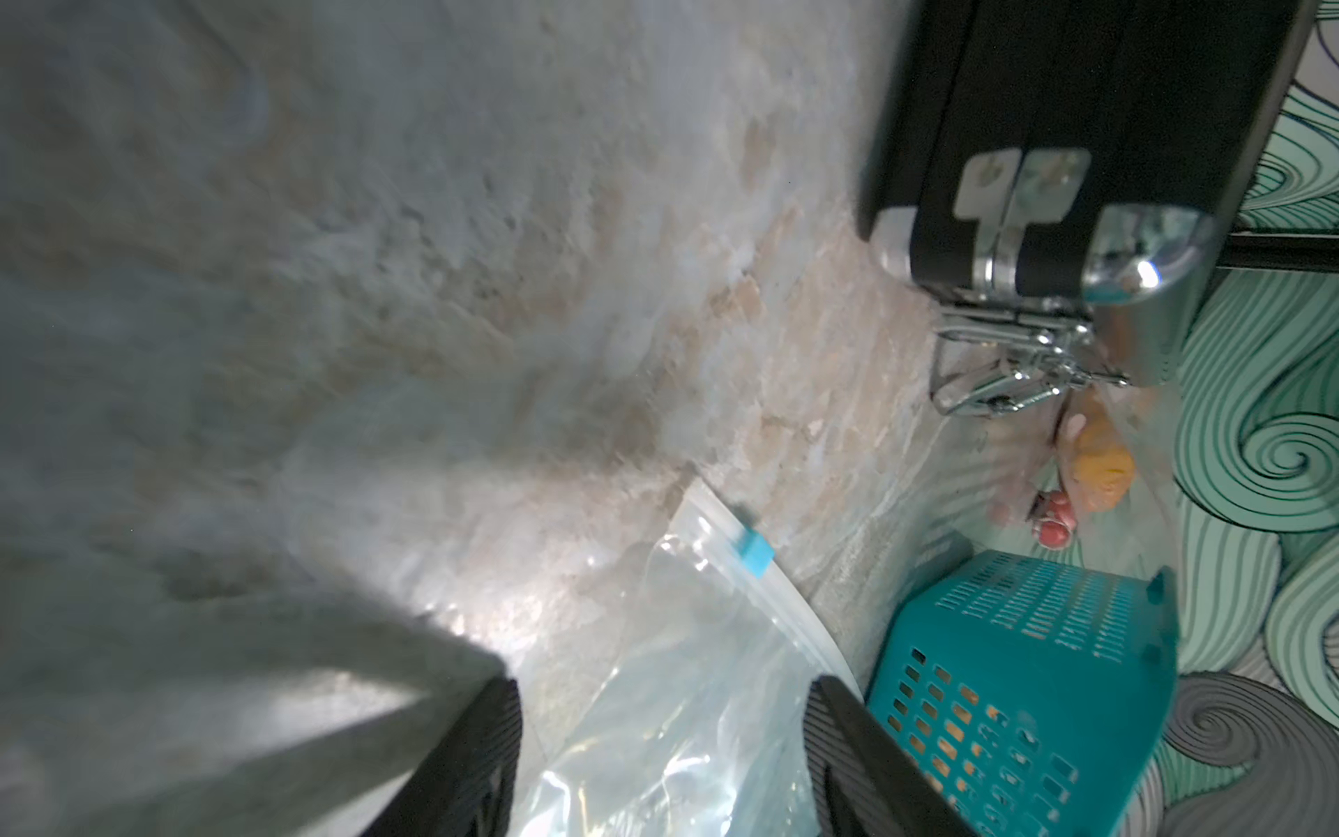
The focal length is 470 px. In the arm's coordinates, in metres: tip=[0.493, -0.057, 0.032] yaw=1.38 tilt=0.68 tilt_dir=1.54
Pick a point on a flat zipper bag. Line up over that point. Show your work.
Flat zipper bag: pixel (696, 651)
Going straight down, the gripper lands at: (598, 622)
Gap right in the picture ≈ 0.033 m
Gap up in the picture ≈ -0.030 m
Picture right, in the arm's axes = (cos(yaw), sin(yaw)) = (cos(1.38), sin(1.38)) = (0.190, 0.982)
Picture up, in the arm's axes = (-sin(yaw), cos(yaw)) = (-0.982, 0.190)
Move = gap right × picture right + gap up × picture up = 0.033 × (0.190, 0.982) + (-0.030) × (-0.982, 0.190) = (0.036, 0.027) m
Target = tip + move = (0.493, -0.057) + (0.036, 0.027) = (0.529, -0.030) m
Length of the move = √(0.036² + 0.027²) = 0.045 m
Lined up to begin with (within 0.02 m)? 0.045 ≥ 0.02, so no
